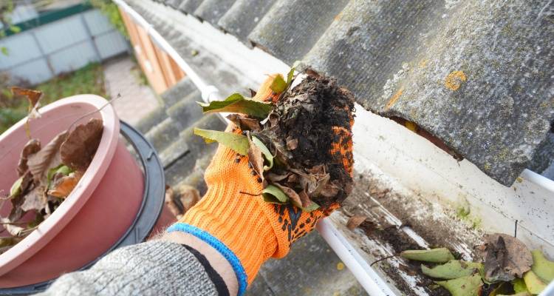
I'm curious how wide the dirt and debris clump at (313, 138) is.
A) 13 cm B) 5 cm C) 8 cm

C

The dirt and debris clump at (313, 138) vs the dried leaf in bucket at (82, 145), which is nearer the lens?
A) the dirt and debris clump B) the dried leaf in bucket

A

What's the spatial distance between the dried leaf in bucket at (82, 145) and the green leaf at (238, 106)?
A) 23 cm B) 11 cm

A

I want to know how far the dirt and debris clump at (313, 138) is from the twig at (94, 111).
A) 31 cm B) 52 cm

A

